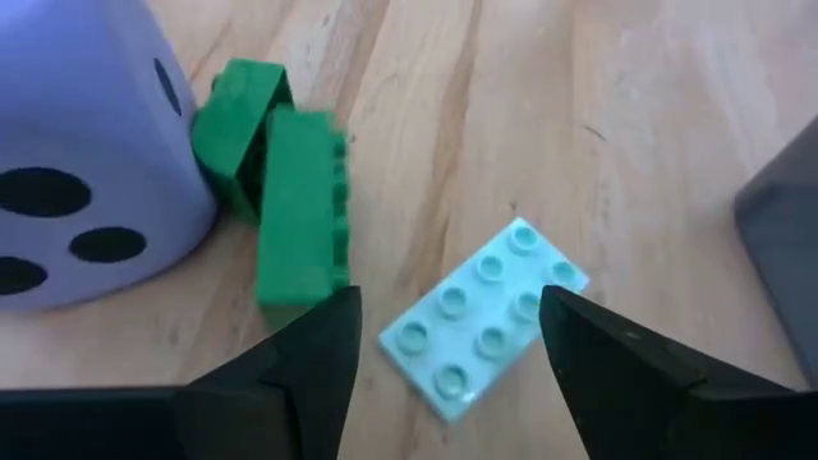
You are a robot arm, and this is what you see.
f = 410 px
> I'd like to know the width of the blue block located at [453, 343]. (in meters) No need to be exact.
0.03 m
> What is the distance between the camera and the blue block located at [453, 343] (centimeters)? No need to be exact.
13 cm
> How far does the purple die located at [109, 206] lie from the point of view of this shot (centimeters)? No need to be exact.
10 cm
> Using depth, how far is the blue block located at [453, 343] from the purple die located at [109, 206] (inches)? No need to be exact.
4 in
